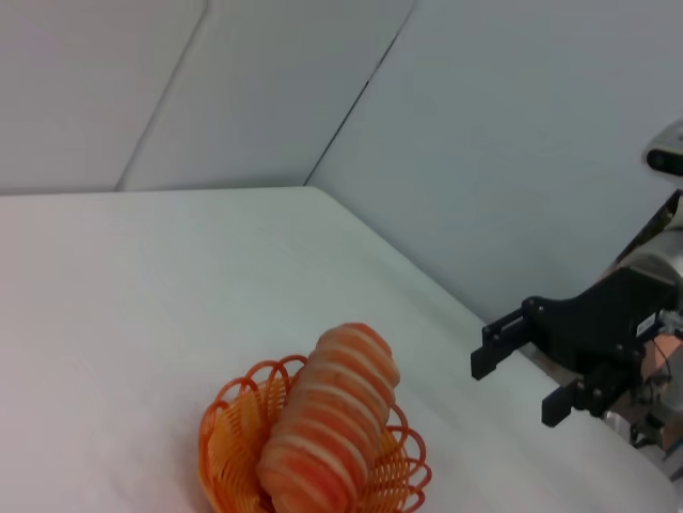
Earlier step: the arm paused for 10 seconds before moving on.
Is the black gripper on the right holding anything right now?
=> No, its jaws are open and empty.
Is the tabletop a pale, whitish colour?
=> Yes, the tabletop is whitish.
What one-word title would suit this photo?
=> Basket
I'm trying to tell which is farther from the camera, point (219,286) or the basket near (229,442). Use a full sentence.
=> As for point (219,286) and the basket near (229,442), the farther away is point (219,286).
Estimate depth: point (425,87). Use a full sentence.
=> Point (425,87) is at a depth of 0.841 m.
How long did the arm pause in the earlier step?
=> 10 seconds
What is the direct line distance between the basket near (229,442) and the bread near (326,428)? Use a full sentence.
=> Taking depth into account, the basket near (229,442) and the bread near (326,428) are 0.056 m apart.
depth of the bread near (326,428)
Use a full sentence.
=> The z-distance from the camera to the bread near (326,428) is 0.367 m.
